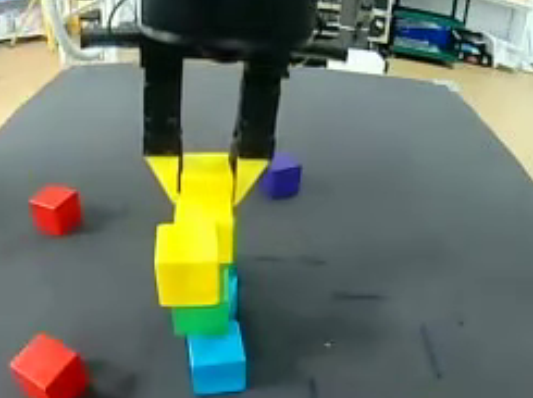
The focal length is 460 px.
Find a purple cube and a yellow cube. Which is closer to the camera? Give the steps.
Purple cube: at (283, 172), depth ≈ 40.1 cm
Yellow cube: at (188, 246), depth ≈ 21.8 cm
Compare the depths: 21.8 < 40.1
Closer: yellow cube
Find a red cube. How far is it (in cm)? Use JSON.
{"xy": [46, 368], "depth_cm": 22.9}
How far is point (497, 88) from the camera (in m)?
3.304
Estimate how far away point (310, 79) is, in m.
0.675
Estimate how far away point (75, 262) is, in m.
0.340
